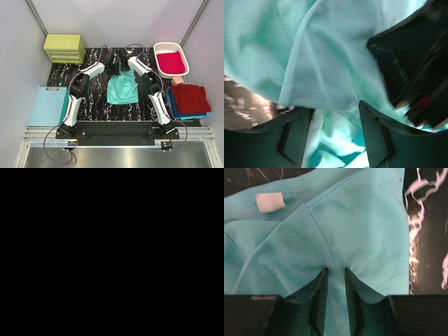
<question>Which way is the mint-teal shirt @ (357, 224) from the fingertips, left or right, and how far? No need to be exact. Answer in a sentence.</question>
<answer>That's 20 mm right.</answer>
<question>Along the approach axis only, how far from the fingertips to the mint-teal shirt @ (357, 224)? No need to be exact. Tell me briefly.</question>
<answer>22 mm from the fingertips.</answer>
